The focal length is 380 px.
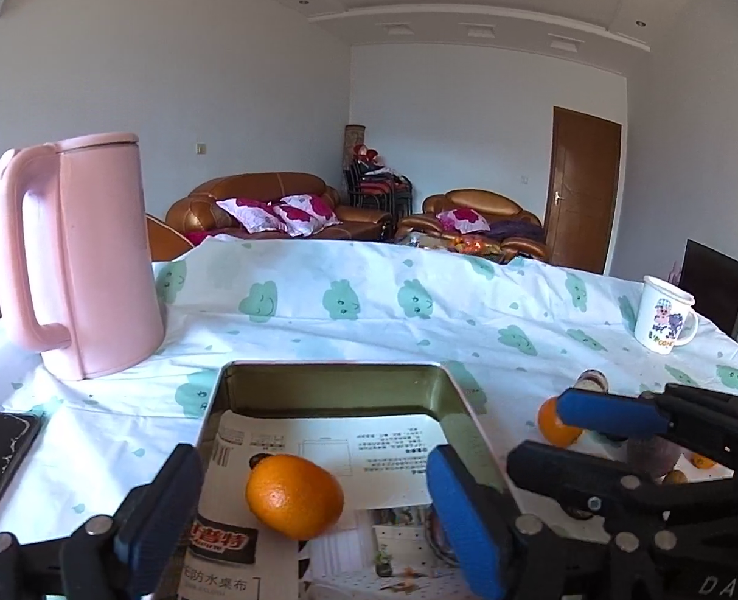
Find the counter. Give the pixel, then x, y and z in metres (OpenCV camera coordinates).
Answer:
[354, 326], at (-0.016, 0.029, 0.406)

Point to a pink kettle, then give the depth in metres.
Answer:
(80, 254), 0.234 metres

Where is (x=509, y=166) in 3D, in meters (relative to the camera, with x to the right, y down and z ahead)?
(1.692, -1.609, 4.015)

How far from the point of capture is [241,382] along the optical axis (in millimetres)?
231

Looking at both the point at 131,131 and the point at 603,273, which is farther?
the point at 603,273

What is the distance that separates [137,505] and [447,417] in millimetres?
202

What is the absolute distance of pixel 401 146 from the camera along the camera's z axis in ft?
14.606

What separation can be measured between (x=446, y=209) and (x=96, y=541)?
4.178 metres

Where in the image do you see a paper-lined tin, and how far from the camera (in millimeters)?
[323, 375], 239 millimeters

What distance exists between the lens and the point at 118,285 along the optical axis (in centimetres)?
27.2

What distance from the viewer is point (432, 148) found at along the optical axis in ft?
14.125

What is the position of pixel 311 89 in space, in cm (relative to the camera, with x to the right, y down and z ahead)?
(-55.7, -242.1, 373.3)

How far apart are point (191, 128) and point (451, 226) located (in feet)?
8.164

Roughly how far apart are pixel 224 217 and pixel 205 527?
2.517 metres

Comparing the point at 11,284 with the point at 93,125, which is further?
the point at 93,125

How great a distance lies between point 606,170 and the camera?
140.86 inches

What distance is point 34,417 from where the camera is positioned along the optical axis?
183mm

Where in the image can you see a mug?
[664,318]

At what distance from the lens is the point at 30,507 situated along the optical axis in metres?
0.122

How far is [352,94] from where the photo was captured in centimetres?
449.3

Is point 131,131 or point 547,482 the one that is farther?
point 131,131
